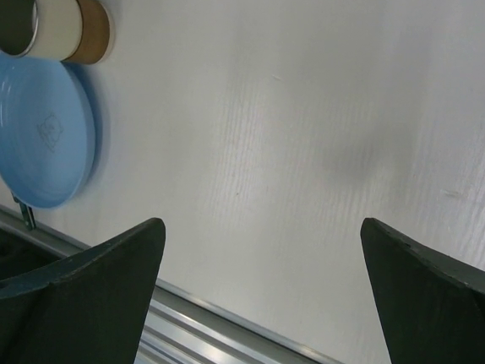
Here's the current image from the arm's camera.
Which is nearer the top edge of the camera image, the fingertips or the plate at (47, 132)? The plate at (47, 132) is nearer the top of the camera image than the fingertips.
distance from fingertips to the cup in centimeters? The distance separating the cup from the fingertips is 29.2cm.
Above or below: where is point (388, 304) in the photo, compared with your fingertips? Point (388, 304) appears below the fingertips in the photo.
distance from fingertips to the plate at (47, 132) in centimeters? The distance separating the plate from the fingertips is 39.5cm.
